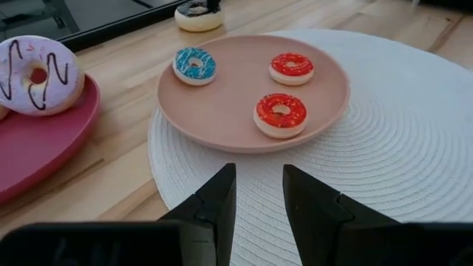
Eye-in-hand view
If each half of the frame held a separate inventory, which half's inventory, right or left, would contain the pink donut at pixel (30,52)? Answer: left
If someone pokes the right side of the blue donut at pixel (199,72) from the camera's perspective, does it slide farther or closer with respect to the tiny red donut at pixel (288,120)? Answer: farther
Turn the image a quarter turn anticlockwise: which of the tiny red donut at pixel (288,120) or the blue donut at pixel (199,72) is then nearer the right-hand edge? Answer: the tiny red donut
Which has fewer pixel columns between it and the image's left edge: the tiny red donut at pixel (288,120) or the blue donut at pixel (199,72)? Answer: the blue donut
Suppose a camera move to centre the pink donut at pixel (30,52) is too small. Which side of centre will the pink donut at pixel (30,52) still be on, left or right? Answer: left
